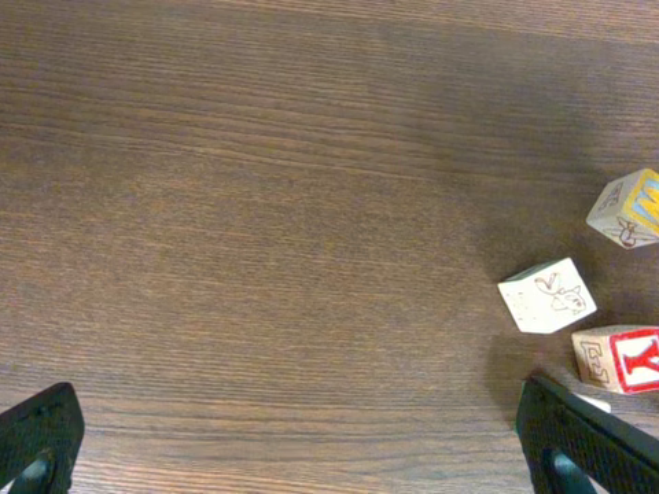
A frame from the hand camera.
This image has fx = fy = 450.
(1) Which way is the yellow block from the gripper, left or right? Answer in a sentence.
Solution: To line up with the yellow block, the gripper must shift right.
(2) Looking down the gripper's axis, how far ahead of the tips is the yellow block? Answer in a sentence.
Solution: Depth-wise, along the approach, the yellow block lies in front of the fingers by 15.4 centimetres.
